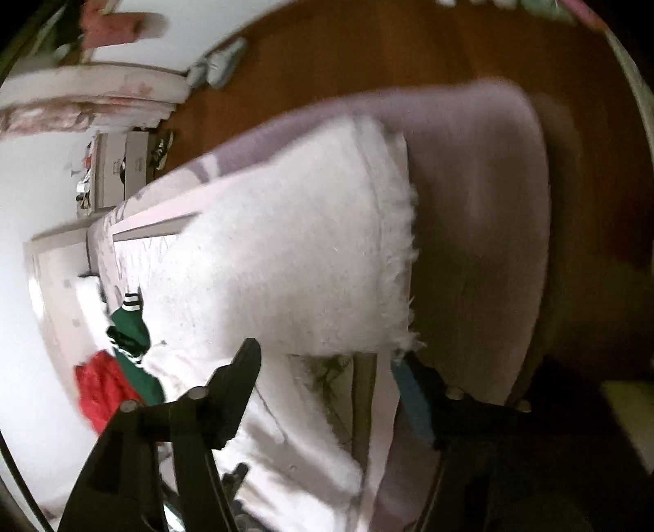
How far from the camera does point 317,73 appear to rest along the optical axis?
0.572m

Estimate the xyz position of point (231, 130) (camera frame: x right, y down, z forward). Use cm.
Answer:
(-36.0, -57.4, 80.8)

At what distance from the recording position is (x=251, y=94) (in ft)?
2.359

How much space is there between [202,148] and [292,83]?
549 mm

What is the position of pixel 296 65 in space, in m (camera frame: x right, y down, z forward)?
(-0.092, -0.691, 0.598)

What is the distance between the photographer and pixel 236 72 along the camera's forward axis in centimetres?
73.0

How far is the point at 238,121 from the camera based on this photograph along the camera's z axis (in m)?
0.780

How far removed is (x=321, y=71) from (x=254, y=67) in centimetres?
33.7

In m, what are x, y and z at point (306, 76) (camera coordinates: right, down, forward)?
(-0.057, -0.621, 0.593)

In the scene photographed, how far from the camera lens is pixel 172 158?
1089mm

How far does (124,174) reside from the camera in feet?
3.491

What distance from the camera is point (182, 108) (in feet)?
3.154

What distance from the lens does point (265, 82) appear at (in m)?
0.674

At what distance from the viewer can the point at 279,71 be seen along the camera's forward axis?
0.633 meters

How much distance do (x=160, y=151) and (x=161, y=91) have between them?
391 mm
